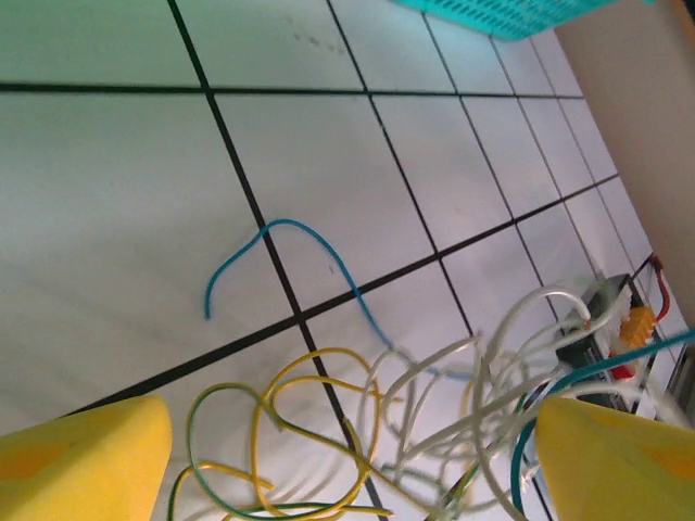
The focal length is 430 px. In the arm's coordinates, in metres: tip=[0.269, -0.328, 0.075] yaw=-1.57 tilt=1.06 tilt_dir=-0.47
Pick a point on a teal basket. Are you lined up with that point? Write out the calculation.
Teal basket: at (501, 18)
Going straight down, the gripper lands at: (226, 430)
Gap right in the image ≈ 0.176 m
Gap up in the image ≈ 0.311 m
Image right, in the arm's axes = (cos(yaw), sin(yaw)) = (cos(-1.57), sin(-1.57)) = (0.001, -1.000)
Image up, in the arm's axes = (-sin(yaw), cos(yaw)) = (1.000, 0.001)
Move = gap right * image right + gap up * image up = 0.176 * (0.001, -1.000) + 0.311 * (1.000, 0.001) = (0.311, -0.176) m
Goal = tip + move = (0.269, -0.328) + (0.311, -0.176) = (0.580, -0.504) m
Length of the move = sqrt(0.311^2 + (-0.176)^2) = 0.357 m
Lined up (within 0.02 m)? 0.357 >= 0.02, so no
